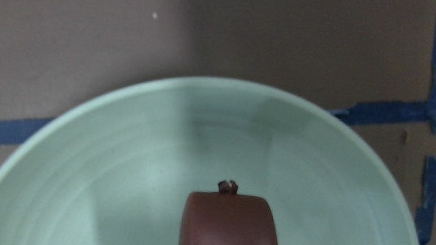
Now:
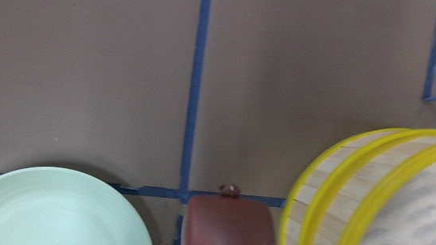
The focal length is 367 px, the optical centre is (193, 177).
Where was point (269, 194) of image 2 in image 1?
out of view
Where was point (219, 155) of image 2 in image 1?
out of view
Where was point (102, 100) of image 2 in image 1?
out of view
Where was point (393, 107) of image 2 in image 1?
out of view
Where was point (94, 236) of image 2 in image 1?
hidden
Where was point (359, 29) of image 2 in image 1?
out of view
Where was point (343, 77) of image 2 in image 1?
out of view
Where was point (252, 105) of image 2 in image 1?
out of view
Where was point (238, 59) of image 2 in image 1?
out of view
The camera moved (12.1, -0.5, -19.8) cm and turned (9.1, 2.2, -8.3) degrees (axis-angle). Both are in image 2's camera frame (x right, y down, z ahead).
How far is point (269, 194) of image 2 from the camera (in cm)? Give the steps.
In image 1: out of view, so can't triangulate
Depth ≈ 38.6 cm
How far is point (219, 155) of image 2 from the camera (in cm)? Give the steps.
In image 1: out of view, so can't triangulate
Depth ≈ 37.6 cm
